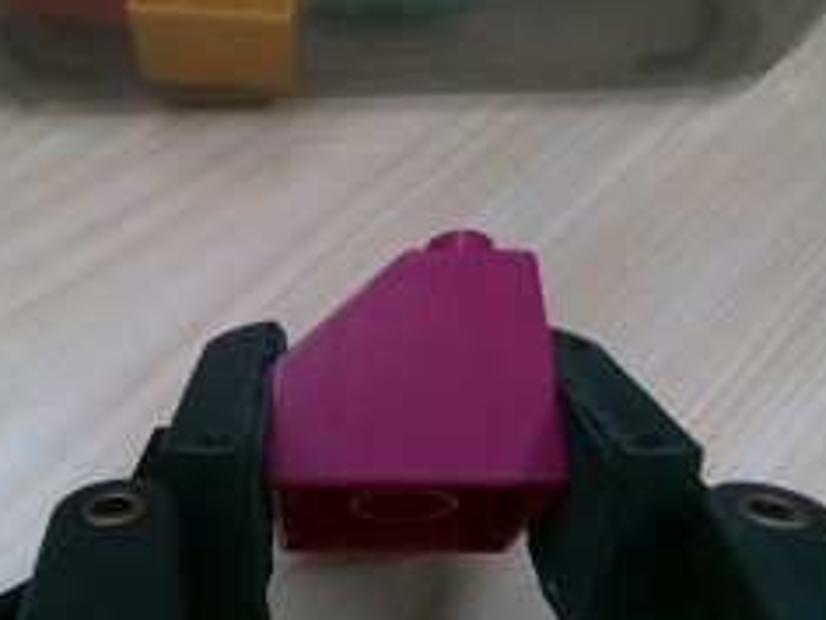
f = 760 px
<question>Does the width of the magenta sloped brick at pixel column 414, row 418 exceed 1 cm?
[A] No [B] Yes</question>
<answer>[B]</answer>
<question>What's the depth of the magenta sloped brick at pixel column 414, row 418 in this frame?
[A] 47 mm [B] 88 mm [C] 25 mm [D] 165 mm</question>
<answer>[B]</answer>
